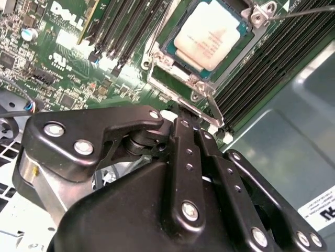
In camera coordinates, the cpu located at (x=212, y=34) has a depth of 0.165 m.
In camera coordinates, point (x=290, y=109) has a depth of 0.181 m.
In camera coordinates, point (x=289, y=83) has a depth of 0.195 m.
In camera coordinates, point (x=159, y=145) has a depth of 0.116 m.
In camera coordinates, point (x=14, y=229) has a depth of 0.177 m.
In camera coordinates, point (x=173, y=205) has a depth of 0.061 m.
